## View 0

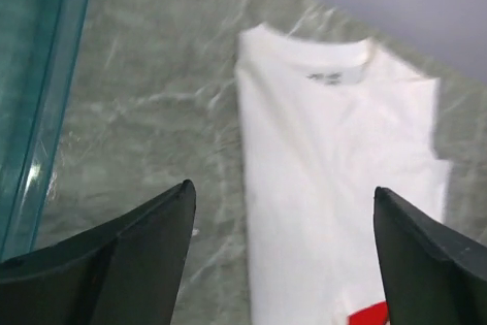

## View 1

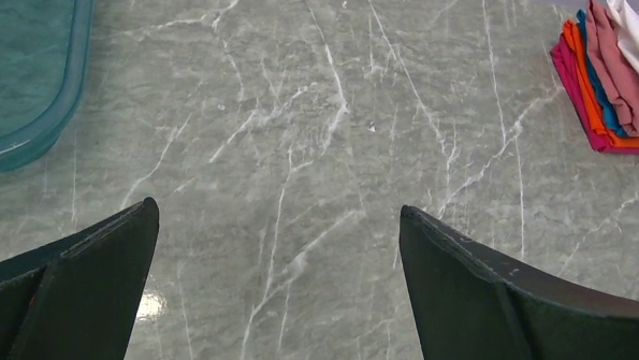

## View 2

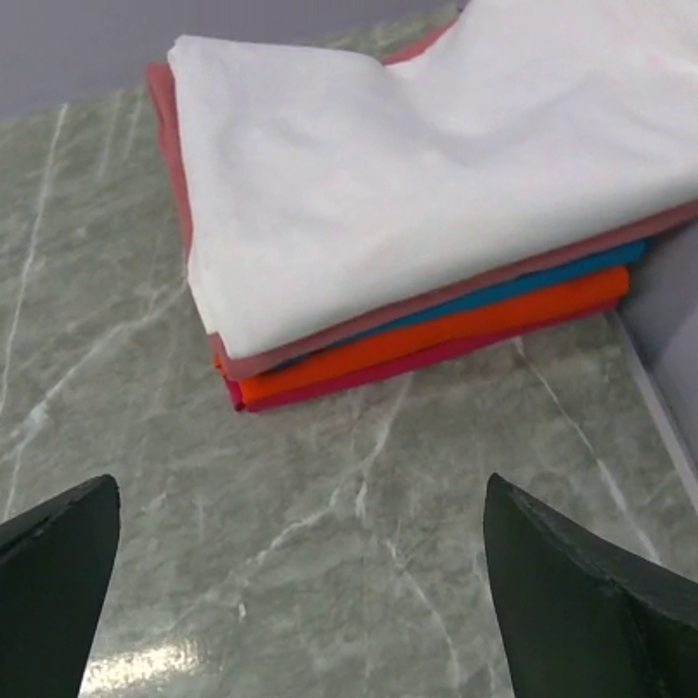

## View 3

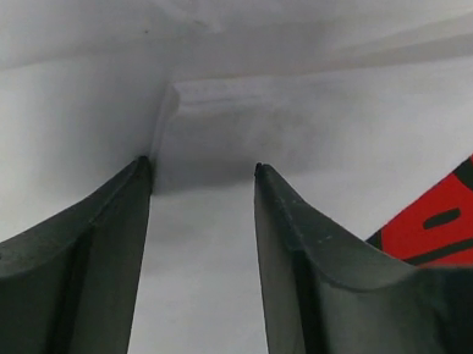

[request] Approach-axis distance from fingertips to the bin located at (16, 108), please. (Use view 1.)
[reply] 7.8 inches.
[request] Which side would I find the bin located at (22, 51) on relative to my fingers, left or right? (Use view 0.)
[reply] Left.
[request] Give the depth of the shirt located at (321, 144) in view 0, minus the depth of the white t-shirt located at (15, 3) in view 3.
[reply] 12.9 inches.
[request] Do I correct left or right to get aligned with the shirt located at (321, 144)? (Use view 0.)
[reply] Right.
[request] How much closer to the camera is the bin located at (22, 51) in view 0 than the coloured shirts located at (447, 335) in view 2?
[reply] 3.8 inches.
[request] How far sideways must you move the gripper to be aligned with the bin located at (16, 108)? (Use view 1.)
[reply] Left 9.9 inches.
